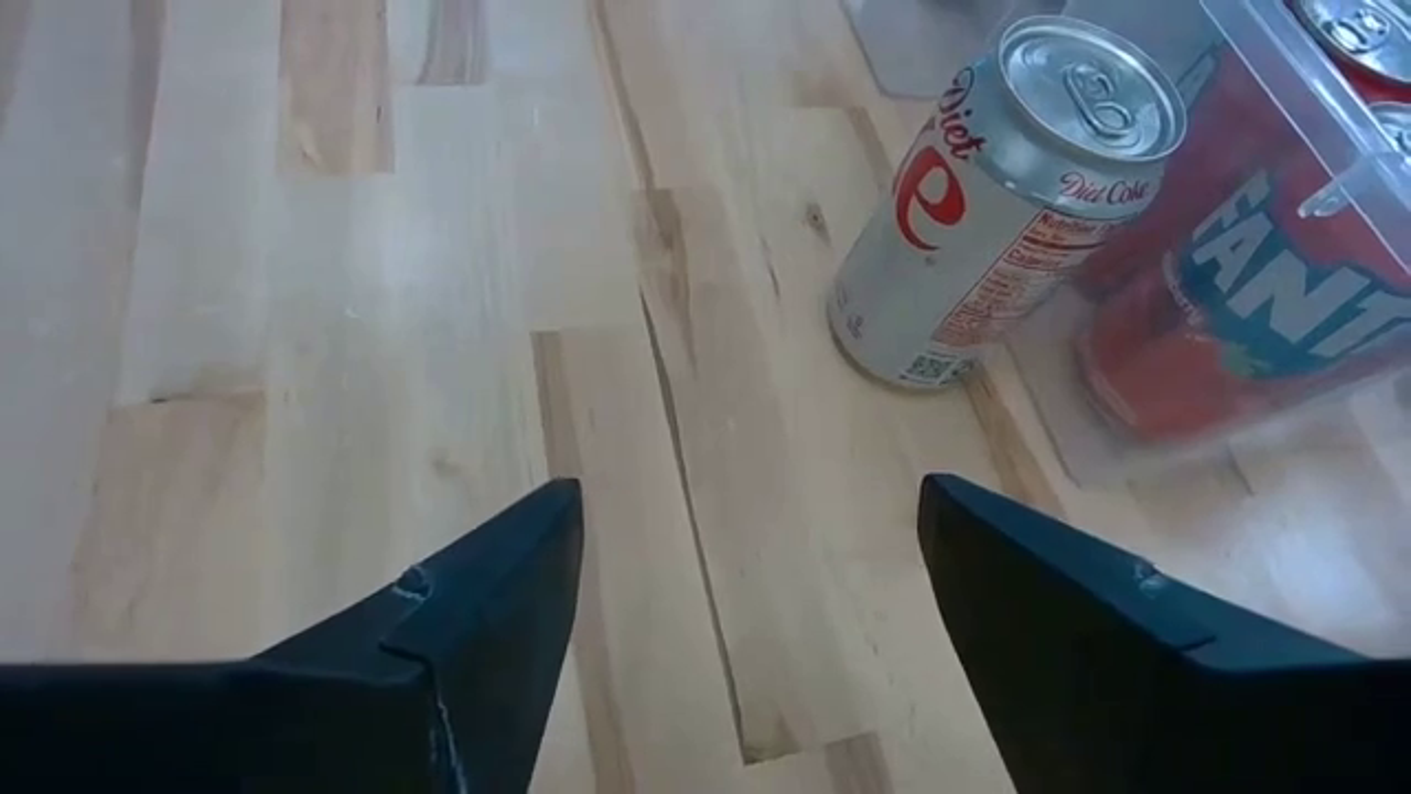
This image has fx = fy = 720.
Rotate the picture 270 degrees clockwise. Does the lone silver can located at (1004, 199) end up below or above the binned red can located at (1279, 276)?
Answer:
below
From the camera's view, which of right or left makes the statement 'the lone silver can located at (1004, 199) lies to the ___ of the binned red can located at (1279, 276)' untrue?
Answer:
right
